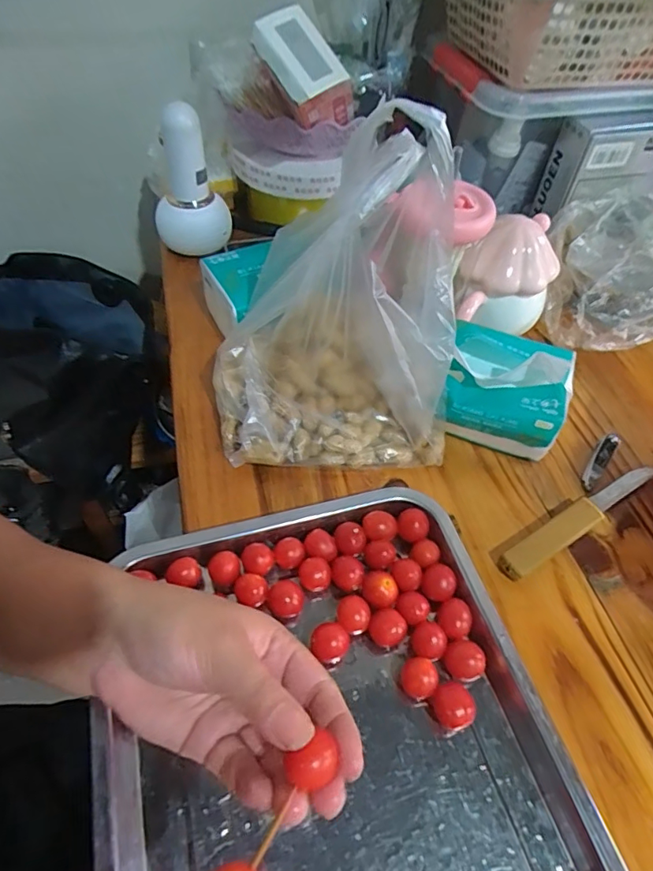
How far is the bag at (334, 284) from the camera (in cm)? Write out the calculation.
Opposite edges: (380, 103), (380, 467)
True size ~ 27.1 cm
Apparent size = 467 - 103 = 364 px
Focal length ~ 510 px
Depth = focal length * true size / apparent size = 510 * 27.1 / 364 = 38.0 cm
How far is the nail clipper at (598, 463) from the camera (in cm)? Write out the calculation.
Opposite edges: (615, 433), (583, 490)
True size ~ 5.7 cm
Apparent size = sqrt((615 - 583)**2 + (490 - 433)**2) = 65 px
Depth = focal length * true size / apparent size = 510 * 5.7 / 65 = 44.7 cm
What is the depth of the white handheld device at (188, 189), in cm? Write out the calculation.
Opposite edges: (165, 106), (214, 253)
True size ~ 17.2 cm
Apparent size = sqrt((214 - 165)**2 + (253 - 106)**2) = 155 px
Depth = focal length * true size / apparent size = 510 * 17.2 / 155 = 56.6 cm
